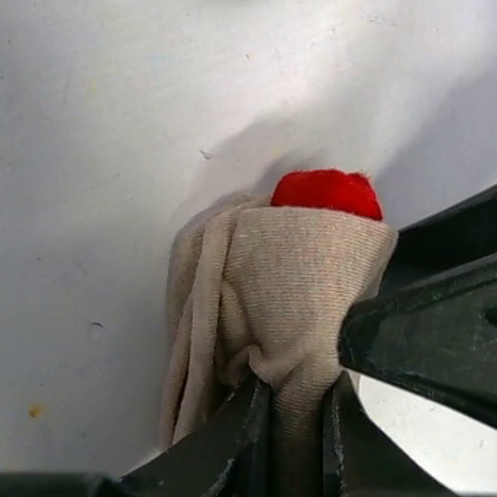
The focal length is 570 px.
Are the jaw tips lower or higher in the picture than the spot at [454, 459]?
In the picture, the jaw tips appear higher than the spot at [454, 459].
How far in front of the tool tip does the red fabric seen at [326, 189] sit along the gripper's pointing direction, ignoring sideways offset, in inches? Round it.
Looks like 1 inch.
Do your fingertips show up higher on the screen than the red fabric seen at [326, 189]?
No.
